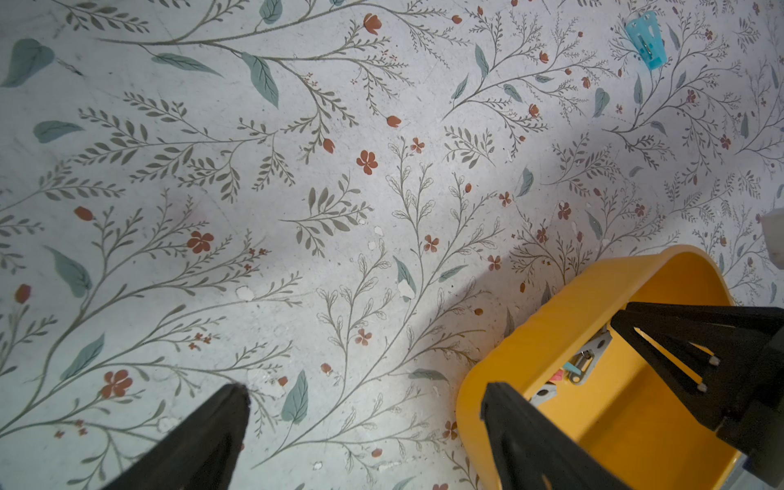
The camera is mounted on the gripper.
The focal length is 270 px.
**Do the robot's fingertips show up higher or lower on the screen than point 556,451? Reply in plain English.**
The robot's fingertips are higher in the image.

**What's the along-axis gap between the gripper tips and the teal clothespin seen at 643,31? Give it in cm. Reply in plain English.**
That'd be 29.5 cm.

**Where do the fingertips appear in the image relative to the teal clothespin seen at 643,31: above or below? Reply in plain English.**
In the image, the fingertips are below the teal clothespin seen at 643,31.

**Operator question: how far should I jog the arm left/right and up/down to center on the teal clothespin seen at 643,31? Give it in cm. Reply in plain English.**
It needs 28.4 cm right and 14.4 cm up.

